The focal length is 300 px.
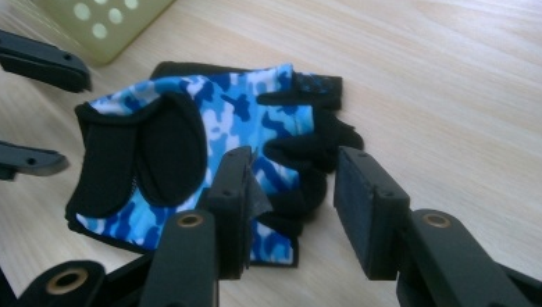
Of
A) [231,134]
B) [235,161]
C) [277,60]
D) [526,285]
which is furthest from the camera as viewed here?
[277,60]

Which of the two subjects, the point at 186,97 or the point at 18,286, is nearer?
the point at 186,97

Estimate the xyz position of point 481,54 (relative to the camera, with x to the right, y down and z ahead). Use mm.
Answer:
(104, -49, 149)

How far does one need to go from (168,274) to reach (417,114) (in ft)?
0.435

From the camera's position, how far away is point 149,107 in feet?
0.437

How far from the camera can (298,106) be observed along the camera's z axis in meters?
0.113

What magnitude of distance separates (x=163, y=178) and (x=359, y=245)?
81 mm

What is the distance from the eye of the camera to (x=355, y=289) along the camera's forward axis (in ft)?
0.383

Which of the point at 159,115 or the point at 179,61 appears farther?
the point at 179,61

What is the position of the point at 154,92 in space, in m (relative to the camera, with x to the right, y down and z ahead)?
(-0.051, -0.027, 0.132)

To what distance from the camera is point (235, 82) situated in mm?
140

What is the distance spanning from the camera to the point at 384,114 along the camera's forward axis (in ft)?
0.483

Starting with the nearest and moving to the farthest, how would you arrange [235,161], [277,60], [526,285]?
1. [526,285]
2. [235,161]
3. [277,60]

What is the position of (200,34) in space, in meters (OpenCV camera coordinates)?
(-0.048, -0.082, 0.205)

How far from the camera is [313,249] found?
12.7 cm

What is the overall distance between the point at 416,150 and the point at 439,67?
0.049 m

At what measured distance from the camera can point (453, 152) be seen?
0.132 m

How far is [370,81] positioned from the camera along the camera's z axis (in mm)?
157

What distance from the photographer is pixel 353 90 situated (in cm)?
15.7

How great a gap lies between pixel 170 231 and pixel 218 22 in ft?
0.592

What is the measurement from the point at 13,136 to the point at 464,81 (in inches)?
11.06

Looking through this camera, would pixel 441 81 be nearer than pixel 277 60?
Yes

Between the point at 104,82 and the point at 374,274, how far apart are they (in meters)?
0.209
